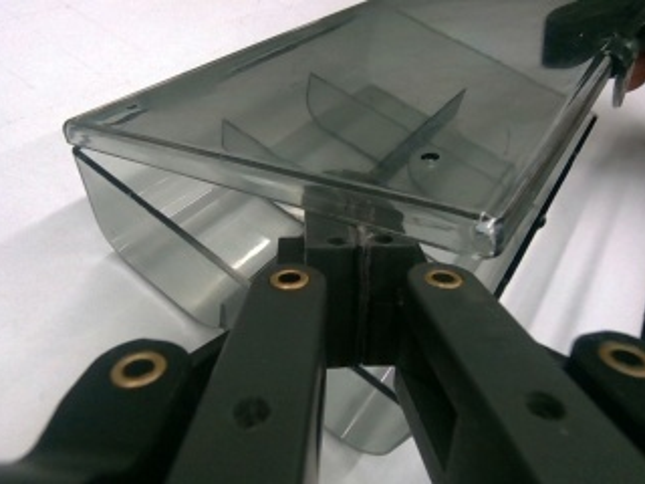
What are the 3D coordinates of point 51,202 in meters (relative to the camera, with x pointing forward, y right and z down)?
(0.168, -0.105, -0.015)

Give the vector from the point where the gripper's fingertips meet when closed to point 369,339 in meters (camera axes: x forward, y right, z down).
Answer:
(-0.023, 0.005, 0.023)

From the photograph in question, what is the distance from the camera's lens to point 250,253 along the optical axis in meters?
0.171

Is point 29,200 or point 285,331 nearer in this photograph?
point 285,331

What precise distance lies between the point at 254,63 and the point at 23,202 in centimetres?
10.4

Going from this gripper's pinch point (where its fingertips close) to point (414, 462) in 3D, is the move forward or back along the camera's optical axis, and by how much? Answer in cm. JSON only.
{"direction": "forward", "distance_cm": 2.6}

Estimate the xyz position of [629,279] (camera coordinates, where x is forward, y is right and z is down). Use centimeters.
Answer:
(20.4, 14.4, 1.7)

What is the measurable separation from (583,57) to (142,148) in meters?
0.202

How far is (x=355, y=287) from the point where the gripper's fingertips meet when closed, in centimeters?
2.7

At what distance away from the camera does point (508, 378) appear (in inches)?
2.15

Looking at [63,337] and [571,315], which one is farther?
[571,315]

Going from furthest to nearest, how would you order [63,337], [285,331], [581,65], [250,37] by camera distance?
[250,37], [581,65], [63,337], [285,331]

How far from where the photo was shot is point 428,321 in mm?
68

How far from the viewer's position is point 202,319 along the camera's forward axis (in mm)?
145

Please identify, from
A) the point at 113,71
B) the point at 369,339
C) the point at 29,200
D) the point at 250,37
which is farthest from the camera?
the point at 250,37

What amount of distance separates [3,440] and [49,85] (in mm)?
167

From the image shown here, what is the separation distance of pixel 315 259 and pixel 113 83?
0.192m

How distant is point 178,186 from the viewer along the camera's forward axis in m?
0.185

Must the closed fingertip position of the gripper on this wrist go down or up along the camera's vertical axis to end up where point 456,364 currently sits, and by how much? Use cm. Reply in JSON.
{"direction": "down", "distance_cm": 2.1}

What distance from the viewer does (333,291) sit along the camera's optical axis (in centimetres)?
8.4

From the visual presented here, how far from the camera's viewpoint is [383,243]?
0.087 meters

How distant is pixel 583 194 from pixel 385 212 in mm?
200

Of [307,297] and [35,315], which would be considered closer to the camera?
[307,297]

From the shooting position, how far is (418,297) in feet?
0.240

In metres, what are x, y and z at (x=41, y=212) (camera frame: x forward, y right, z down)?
(0.164, -0.107, -0.011)

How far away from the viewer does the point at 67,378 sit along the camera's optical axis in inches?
5.09

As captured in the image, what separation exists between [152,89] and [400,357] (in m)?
0.124
